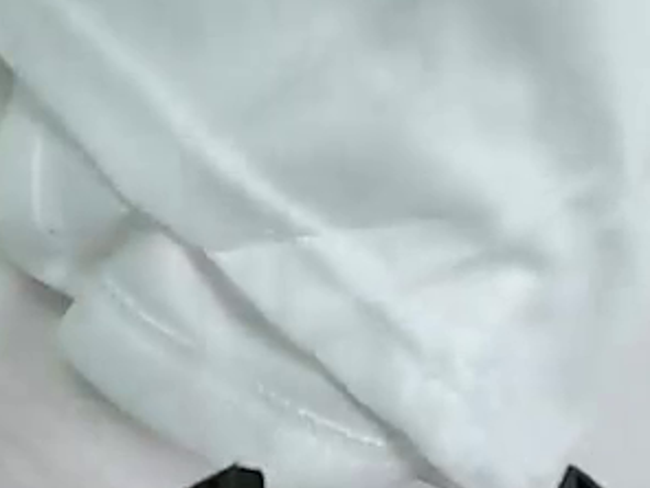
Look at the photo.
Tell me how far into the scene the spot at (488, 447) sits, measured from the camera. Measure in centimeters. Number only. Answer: 21.6
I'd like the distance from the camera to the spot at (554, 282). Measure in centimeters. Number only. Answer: 20.6
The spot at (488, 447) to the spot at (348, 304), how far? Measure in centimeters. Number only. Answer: 4.7
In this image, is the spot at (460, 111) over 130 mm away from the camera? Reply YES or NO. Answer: YES
